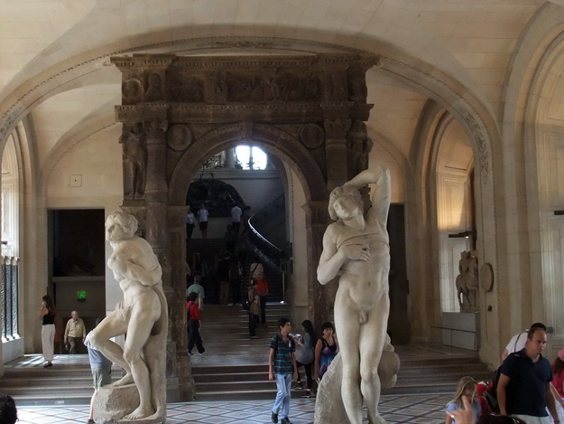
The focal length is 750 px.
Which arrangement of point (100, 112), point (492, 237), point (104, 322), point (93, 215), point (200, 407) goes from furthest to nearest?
point (93, 215) > point (100, 112) > point (492, 237) > point (200, 407) > point (104, 322)

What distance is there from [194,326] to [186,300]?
116 centimetres

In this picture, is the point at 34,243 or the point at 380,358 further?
the point at 34,243

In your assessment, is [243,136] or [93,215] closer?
[243,136]

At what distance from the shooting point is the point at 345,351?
16.0 feet

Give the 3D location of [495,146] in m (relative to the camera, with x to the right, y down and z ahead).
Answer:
(3.67, -1.13, 13.25)

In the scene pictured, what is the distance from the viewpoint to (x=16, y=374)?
12.6m

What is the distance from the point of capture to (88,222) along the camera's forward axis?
71.1ft

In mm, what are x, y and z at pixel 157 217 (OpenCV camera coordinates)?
(-2087, 91, 12456)

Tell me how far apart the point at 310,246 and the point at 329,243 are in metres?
7.97

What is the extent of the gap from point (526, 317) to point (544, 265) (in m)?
0.92

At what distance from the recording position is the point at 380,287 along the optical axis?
4.84 m

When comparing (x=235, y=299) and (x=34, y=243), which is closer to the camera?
(x=34, y=243)

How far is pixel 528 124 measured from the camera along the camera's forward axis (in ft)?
42.0

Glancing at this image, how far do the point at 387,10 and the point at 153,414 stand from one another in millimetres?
7680

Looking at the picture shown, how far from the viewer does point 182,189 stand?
12.8 m

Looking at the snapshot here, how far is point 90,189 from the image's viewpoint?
56.2ft

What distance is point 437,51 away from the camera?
41.2ft

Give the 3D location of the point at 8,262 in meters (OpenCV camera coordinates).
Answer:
(-5.94, 1.09, 15.91)

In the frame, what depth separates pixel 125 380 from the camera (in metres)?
6.14

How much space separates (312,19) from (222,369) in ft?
19.7

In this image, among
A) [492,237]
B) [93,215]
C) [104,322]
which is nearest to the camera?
[104,322]

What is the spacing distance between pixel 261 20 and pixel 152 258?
682 cm
